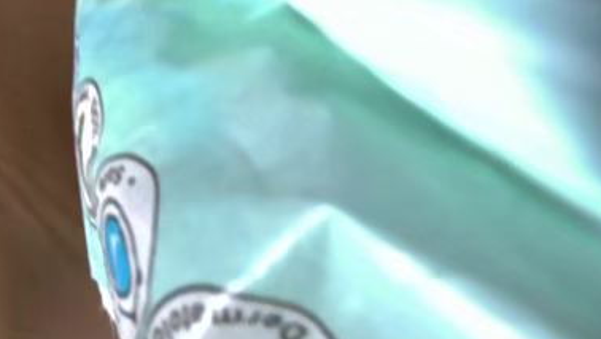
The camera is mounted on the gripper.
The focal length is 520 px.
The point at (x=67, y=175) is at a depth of 29 centimetres.
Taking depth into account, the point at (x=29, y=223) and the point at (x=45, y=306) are 5 centimetres apart.
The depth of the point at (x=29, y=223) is 31 centimetres.
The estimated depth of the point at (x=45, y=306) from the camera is 30 centimetres.
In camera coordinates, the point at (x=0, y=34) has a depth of 32 centimetres.
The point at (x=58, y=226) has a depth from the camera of 29 centimetres.
